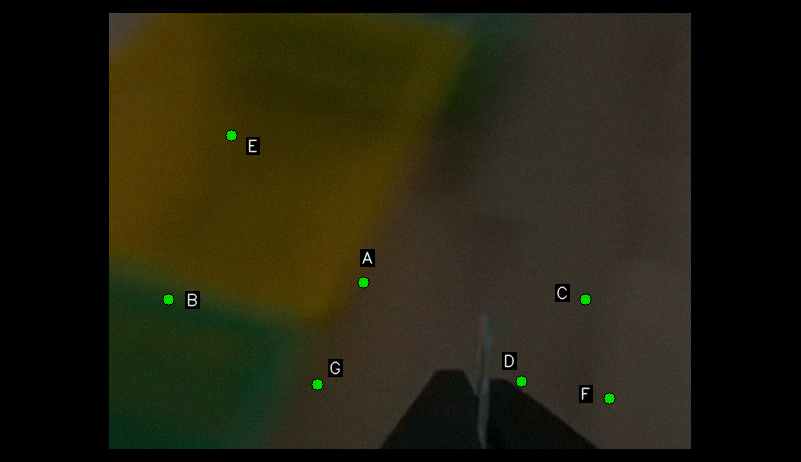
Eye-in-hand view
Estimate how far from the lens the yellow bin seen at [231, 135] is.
34.4 cm
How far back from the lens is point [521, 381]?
27.4 cm
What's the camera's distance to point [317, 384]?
26.5 cm
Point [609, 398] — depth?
27.3 cm
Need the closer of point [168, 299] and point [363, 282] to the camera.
point [168, 299]
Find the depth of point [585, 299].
30.3 cm
